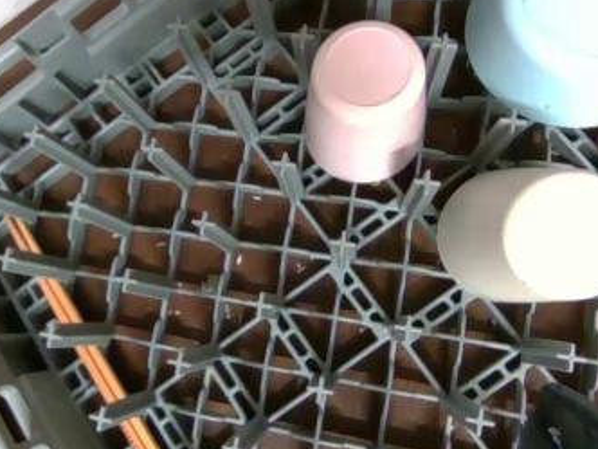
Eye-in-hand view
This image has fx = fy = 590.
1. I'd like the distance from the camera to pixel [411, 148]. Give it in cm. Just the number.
35.9
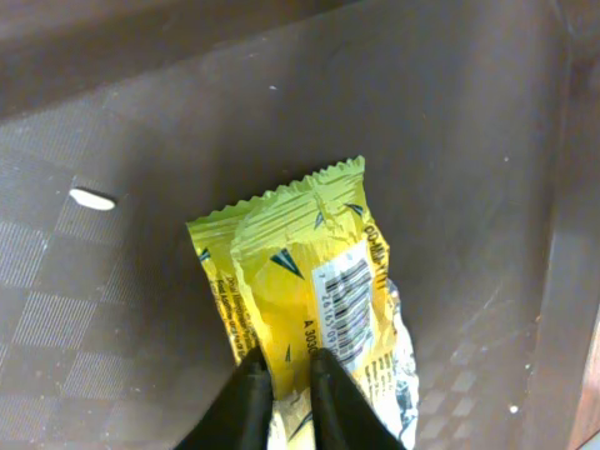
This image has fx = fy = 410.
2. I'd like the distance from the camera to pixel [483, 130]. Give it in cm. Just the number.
11.7
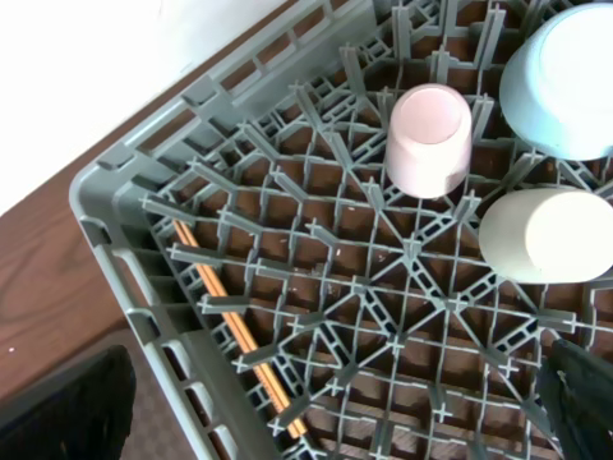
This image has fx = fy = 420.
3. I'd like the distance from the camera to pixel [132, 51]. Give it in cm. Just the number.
42.3
